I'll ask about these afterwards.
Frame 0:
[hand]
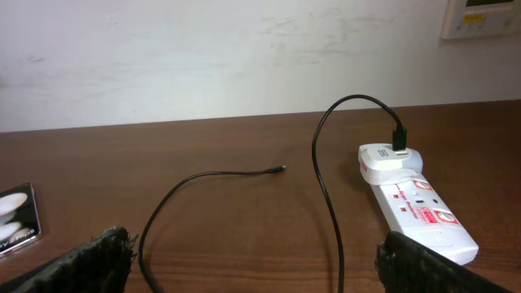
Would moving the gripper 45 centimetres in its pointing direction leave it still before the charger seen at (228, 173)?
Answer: No.
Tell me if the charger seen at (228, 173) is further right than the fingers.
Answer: No.
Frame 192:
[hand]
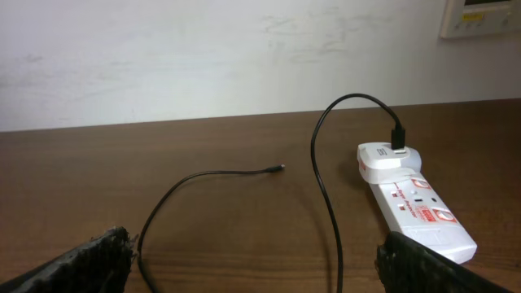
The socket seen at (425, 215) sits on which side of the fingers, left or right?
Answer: Right.
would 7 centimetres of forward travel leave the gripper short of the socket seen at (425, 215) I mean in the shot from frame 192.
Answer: Yes.
